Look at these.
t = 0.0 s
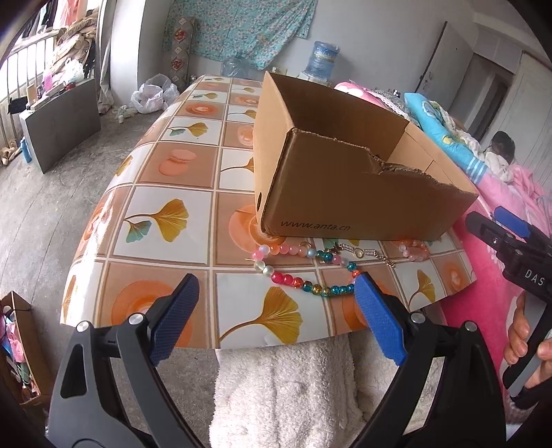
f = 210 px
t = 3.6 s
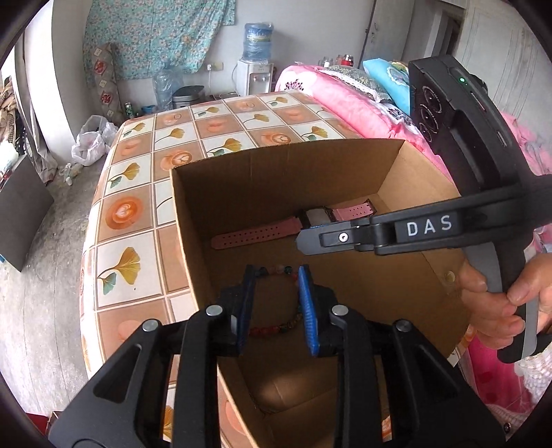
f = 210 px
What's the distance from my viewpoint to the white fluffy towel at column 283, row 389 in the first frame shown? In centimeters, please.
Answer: 13.4 centimetres.
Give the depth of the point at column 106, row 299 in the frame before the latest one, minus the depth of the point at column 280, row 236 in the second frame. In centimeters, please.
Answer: -13.8 centimetres.
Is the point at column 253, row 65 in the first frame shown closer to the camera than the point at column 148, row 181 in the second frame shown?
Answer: Nope.
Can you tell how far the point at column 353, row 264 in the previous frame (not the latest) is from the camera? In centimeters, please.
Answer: 20.2 centimetres.
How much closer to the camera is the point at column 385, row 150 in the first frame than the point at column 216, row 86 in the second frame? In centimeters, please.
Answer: 126.8 centimetres.
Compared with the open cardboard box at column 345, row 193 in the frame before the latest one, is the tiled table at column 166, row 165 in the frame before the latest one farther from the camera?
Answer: Yep.
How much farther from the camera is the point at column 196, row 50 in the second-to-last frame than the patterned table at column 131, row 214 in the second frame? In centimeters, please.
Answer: 116.2 centimetres.
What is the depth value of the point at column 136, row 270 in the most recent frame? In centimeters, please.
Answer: 20.4 centimetres.
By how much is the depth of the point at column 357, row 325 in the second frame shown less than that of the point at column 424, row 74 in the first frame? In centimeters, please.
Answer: 159.0 centimetres.
